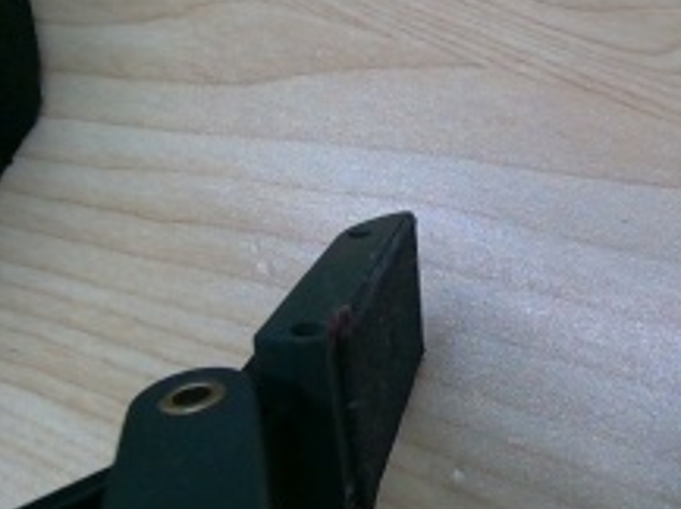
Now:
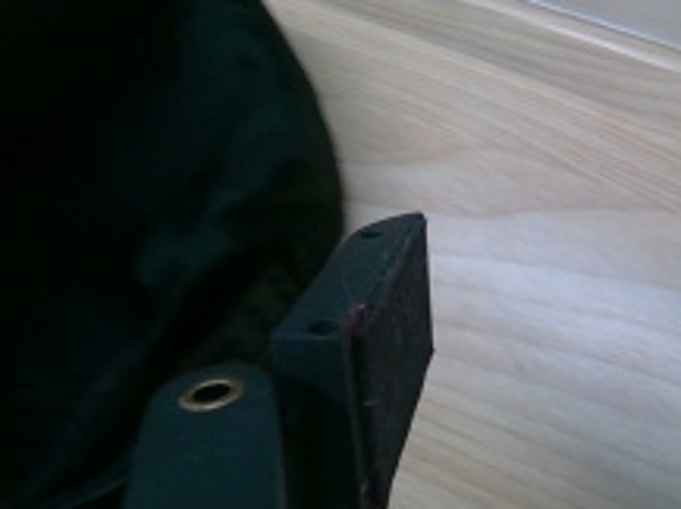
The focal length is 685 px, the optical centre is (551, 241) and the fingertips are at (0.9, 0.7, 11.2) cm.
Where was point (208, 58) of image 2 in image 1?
out of view
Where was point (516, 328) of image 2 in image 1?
[266, 219]
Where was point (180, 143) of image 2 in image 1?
out of view
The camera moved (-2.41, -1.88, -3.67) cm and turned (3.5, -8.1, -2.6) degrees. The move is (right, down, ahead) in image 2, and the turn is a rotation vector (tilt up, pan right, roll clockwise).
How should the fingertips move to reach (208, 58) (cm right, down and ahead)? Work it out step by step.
In image 1: out of view, so can't triangulate
Depth ≈ 20.3 cm
Right of the camera = (x - centre x) * depth / focal length = (208 - 551) * 20.3 / 685 = -10.2 cm
Down from the camera = (y - centre y) * depth / focal length = (58 - 241) * 20.3 / 685 = -5.4 cm
Offset = (right, down, depth) - fingertips = (-10.2, -5.4, 20.3) - (0.9, 0.7, 11.2) = (-11.1, -6.1, 9.1) cm
Is that point where the fingertips would close? no
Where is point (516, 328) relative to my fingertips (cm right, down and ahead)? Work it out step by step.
In image 1: (266, 219)
Lens distortion: small
Without the rotation = (266, 219) rotated by (-3.5, 8.1, 2.6) degrees = (374, 251)
Parallax in x = 374 - 516 = -142 px
Pixels from centre = 374 - 551 = -177 px
Depth = (focal length * move right - pixels from centre * move ahead) / parallax = (685 * (-2.41) - (-177) * (-3.67)) / (-142) = (-1650.85 - 649.59) / (-142) = -2300.44 / (-142) = 16.2 cm
Right of the camera = (x - centre x) * depth / focal length = (516 - 551) * 16.2 / 685 = -0.8 cm
Down from the camera = (y - centre y) * depth / focal length = (328 - 241) * 16.2 / 685 = 2.1 cm
Offset = (right, down, depth) - fingertips = (-0.8, 2.1, 16.2) - (0.9, 0.7, 11.2) = (-1.7, 1.4, 5.0) cm
Is that point where the fingertips would close? no
